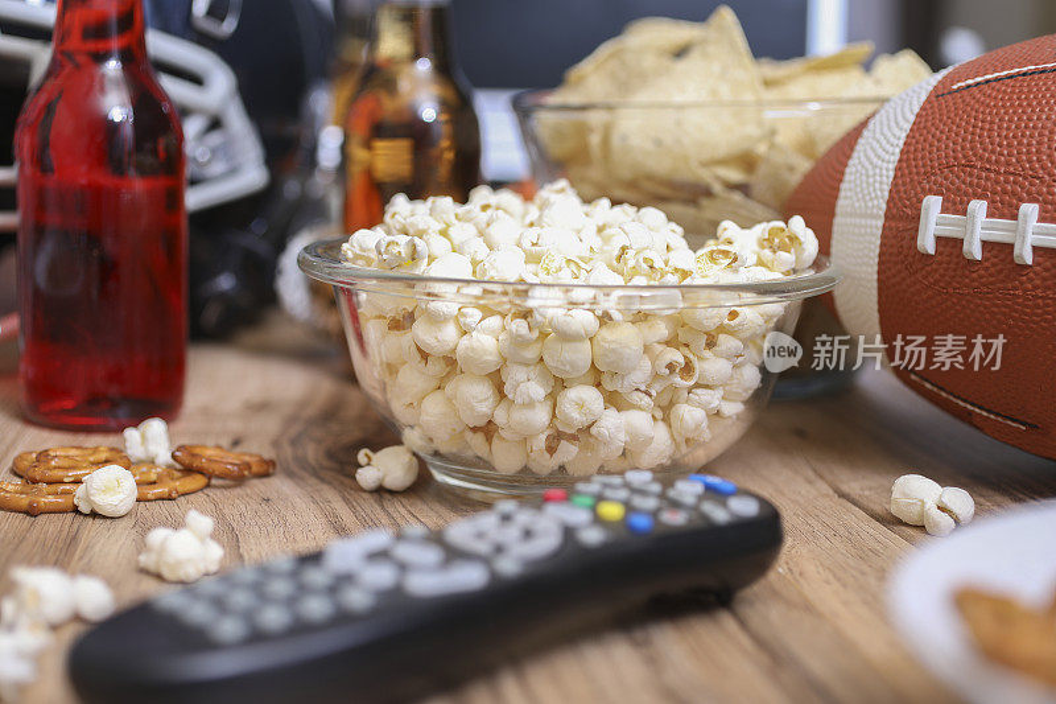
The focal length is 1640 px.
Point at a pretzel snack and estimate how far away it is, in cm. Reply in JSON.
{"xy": [66, 464], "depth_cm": 58.3}
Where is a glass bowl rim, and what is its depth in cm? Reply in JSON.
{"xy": [539, 293], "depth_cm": 51.4}
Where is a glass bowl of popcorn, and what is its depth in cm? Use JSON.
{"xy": [565, 330], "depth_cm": 51.5}
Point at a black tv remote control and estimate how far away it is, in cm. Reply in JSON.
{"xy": [428, 597], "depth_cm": 43.4}
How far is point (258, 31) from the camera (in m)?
0.801
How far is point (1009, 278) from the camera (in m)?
0.562
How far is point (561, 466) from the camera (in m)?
0.553
